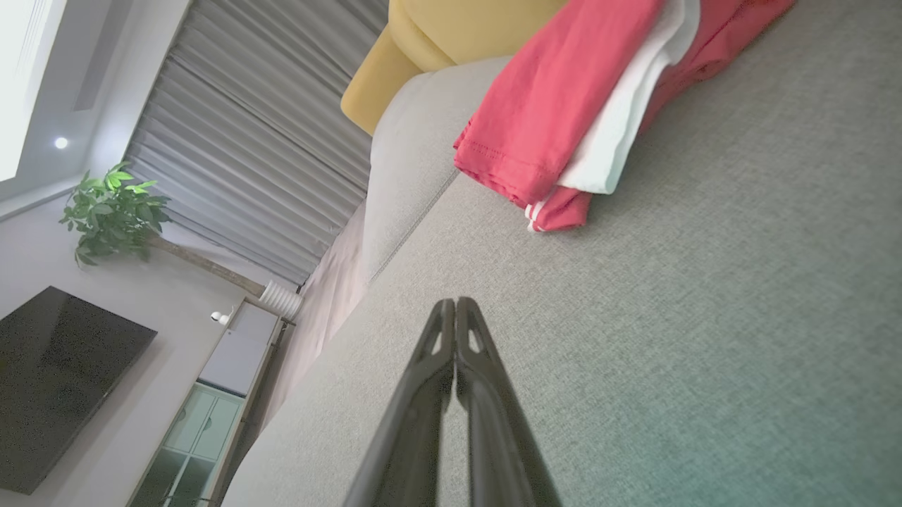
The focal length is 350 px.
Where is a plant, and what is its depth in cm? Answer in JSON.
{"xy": [112, 212], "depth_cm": 257.7}
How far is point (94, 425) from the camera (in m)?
1.878
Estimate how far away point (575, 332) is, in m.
0.169
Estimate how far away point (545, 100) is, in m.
0.206
